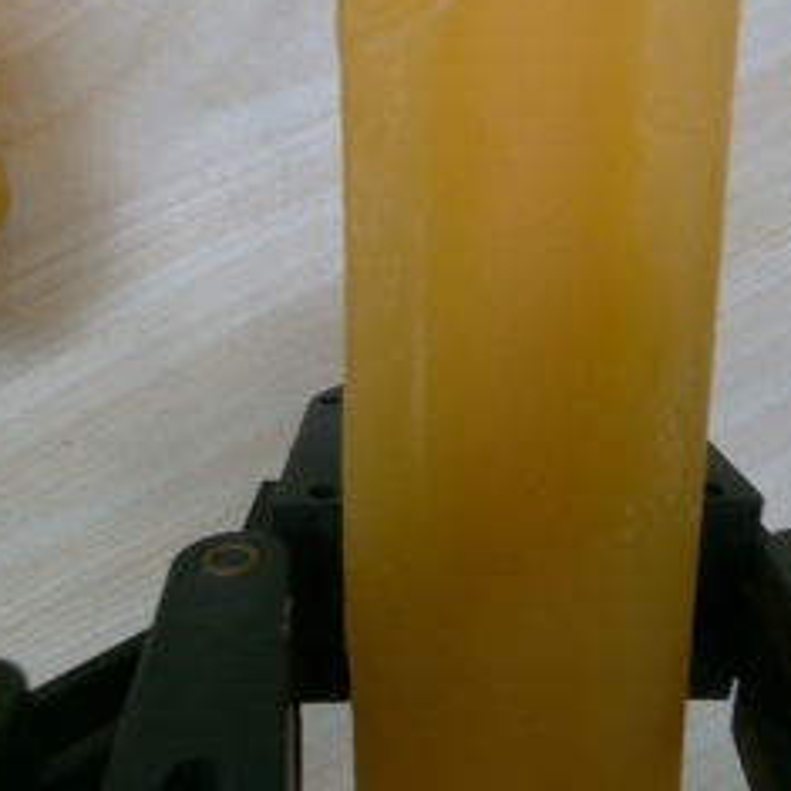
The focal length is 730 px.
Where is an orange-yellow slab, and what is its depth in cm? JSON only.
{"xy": [540, 92], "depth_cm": 5.7}
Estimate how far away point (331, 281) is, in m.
0.185
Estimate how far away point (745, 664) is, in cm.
7.7
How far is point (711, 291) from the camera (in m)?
0.064
